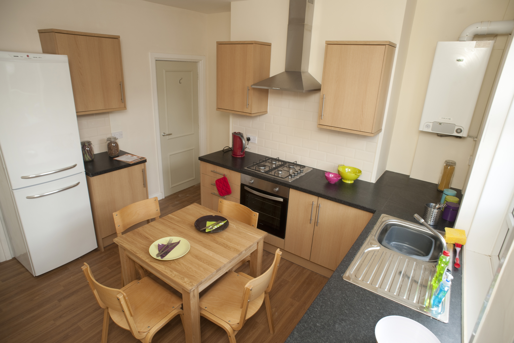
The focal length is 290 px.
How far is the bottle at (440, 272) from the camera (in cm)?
152.8
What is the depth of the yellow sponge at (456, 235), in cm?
194.1
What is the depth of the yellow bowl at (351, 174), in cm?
286.6
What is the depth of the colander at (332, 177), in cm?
283.3
